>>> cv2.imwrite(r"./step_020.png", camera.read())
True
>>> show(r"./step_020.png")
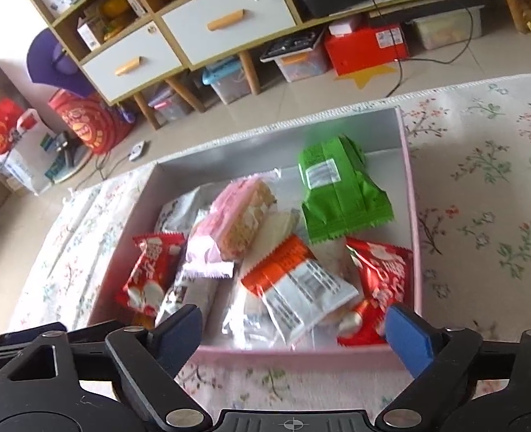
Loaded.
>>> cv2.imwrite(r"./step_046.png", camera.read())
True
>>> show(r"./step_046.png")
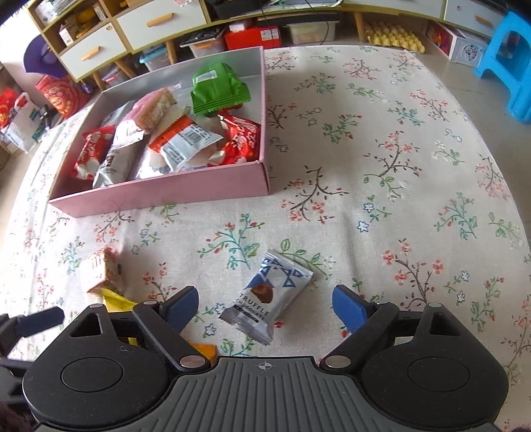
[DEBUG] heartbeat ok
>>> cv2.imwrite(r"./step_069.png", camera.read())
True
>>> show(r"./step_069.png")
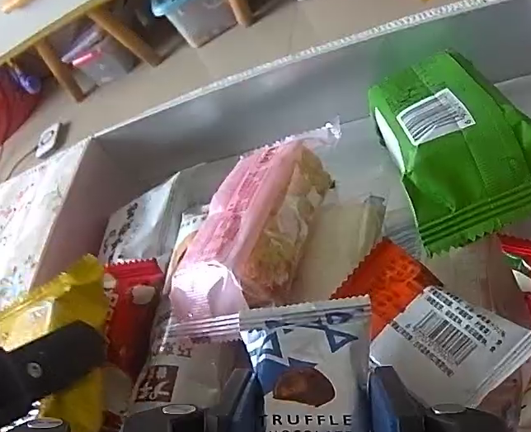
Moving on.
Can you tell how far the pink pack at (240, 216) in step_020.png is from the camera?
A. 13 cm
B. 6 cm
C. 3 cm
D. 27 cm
D
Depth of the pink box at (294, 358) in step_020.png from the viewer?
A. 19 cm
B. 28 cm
A
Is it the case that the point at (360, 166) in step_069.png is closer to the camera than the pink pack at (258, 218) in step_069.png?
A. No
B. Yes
A
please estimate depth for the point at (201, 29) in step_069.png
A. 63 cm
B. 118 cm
B
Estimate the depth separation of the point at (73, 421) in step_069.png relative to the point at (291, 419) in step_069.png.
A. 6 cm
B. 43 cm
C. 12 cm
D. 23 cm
A
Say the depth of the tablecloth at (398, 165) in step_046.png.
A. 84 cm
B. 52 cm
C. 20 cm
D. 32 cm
C
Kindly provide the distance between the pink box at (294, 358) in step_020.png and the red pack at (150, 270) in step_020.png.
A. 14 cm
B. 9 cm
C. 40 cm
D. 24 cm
A
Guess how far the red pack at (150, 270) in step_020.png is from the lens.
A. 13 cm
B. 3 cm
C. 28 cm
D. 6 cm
C
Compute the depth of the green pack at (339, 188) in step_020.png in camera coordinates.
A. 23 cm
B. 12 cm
A
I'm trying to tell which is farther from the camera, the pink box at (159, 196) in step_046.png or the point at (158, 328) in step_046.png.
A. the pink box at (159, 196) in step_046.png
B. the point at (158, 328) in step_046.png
A
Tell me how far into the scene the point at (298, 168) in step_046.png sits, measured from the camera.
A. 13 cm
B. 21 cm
B
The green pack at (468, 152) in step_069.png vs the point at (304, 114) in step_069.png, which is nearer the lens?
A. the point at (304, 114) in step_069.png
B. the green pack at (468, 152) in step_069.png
B
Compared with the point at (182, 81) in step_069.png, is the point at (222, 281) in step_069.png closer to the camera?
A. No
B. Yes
B
